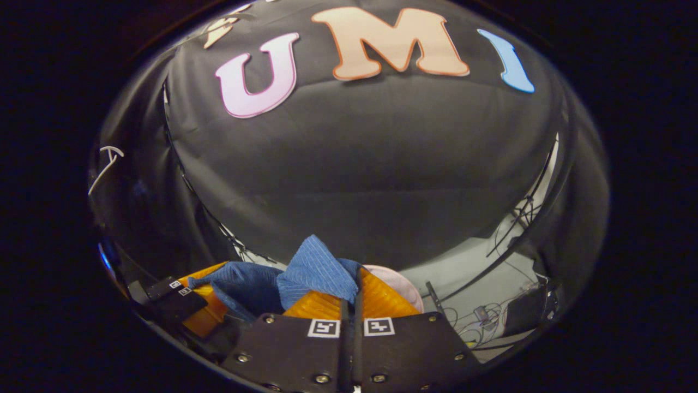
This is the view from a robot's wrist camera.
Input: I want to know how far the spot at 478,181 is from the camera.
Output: About 42.3 cm.
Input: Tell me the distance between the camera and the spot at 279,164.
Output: The depth is 46.3 cm.
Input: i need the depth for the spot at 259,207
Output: About 57.5 cm.
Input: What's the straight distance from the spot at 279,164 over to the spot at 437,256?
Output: About 86.4 cm, straight-line.
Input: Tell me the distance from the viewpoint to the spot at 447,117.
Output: Somewhere near 33.7 cm.
